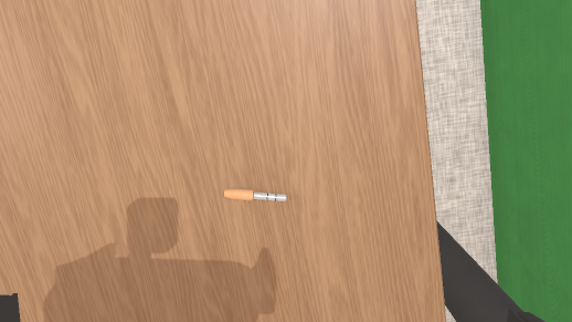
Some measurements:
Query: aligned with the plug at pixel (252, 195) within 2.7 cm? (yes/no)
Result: No
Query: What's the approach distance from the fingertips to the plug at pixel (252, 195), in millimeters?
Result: That'd be 260 mm.
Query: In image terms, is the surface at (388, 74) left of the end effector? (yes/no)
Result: No
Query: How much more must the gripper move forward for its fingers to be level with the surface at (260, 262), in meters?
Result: Roughly 0.271 m.
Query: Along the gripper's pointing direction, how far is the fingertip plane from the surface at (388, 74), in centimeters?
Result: 26.5 cm forward.
